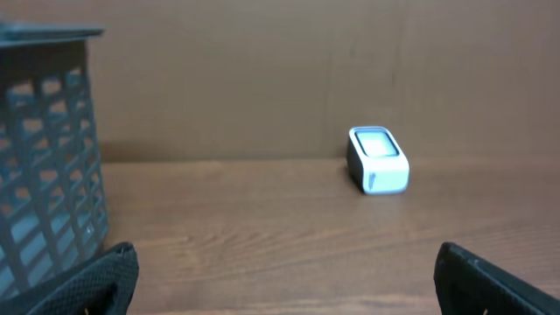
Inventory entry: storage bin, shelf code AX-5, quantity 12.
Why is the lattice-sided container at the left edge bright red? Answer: The lattice-sided container is not bright red; it is a bluish grey.
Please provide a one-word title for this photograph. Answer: Tabletop
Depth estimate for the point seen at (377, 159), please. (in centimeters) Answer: 50.8cm
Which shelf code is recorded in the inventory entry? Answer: Shelf code AX-5
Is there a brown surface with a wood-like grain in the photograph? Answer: Yes, a brown surface with a wood-like grain is visible.
